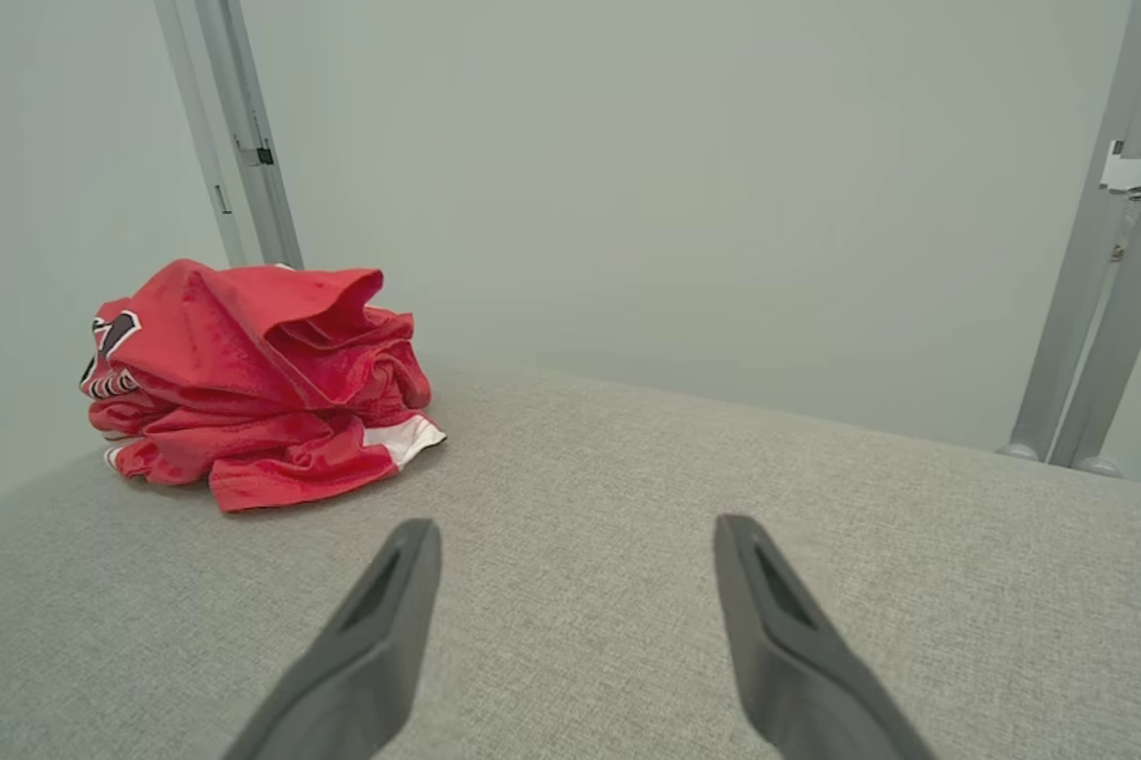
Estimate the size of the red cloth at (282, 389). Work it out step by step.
True span ≈ 21.2 cm
Opposite edges: (83, 379), (429, 397)
Span in the image = √((429 − 83)² + (397 − 379)²) = 346 px
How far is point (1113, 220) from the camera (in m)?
0.533
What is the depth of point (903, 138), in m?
0.583
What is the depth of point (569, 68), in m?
0.704
